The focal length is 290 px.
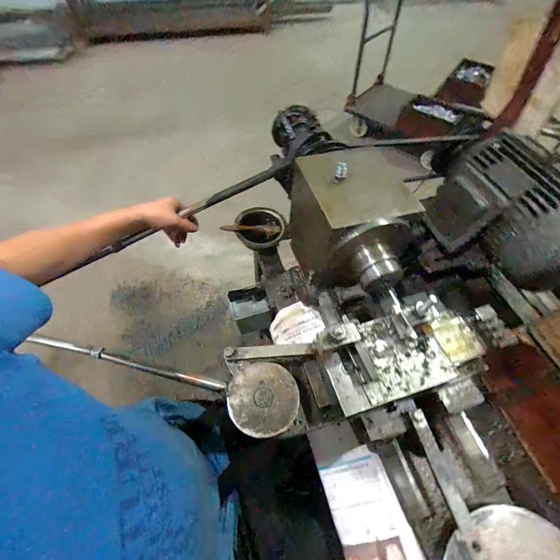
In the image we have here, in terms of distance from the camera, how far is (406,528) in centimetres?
43.0

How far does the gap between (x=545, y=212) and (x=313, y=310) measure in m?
0.445

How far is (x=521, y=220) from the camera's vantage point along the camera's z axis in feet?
1.708

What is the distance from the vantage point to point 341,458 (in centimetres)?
49.7

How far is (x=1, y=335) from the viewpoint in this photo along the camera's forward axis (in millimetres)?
331

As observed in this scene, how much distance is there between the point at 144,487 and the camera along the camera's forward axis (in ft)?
1.433

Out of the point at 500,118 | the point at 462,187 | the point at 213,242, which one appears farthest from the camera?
the point at 213,242

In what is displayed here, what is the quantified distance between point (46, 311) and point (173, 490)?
1.100ft

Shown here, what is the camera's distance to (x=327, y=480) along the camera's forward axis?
0.492m

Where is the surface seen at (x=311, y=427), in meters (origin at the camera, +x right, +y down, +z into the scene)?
(0.045, 0.212, 0.410)

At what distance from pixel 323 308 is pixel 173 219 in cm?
32.8

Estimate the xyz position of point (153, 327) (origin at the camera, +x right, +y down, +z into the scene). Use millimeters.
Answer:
(-641, 243, 1451)

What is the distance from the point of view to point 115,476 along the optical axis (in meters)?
0.421

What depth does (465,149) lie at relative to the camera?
68.0 cm

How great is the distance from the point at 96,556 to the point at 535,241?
836mm

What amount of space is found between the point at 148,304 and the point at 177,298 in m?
0.160

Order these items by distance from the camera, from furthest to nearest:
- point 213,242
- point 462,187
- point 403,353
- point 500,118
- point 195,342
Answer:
point 213,242 → point 195,342 → point 500,118 → point 462,187 → point 403,353

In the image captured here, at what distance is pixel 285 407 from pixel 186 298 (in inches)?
46.25

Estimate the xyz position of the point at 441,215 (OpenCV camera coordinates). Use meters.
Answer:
(0.351, -0.140, 0.631)

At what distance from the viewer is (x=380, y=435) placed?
40.8 centimetres

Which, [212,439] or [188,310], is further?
[188,310]

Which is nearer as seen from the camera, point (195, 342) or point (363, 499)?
point (363, 499)

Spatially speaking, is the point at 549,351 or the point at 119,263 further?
the point at 119,263
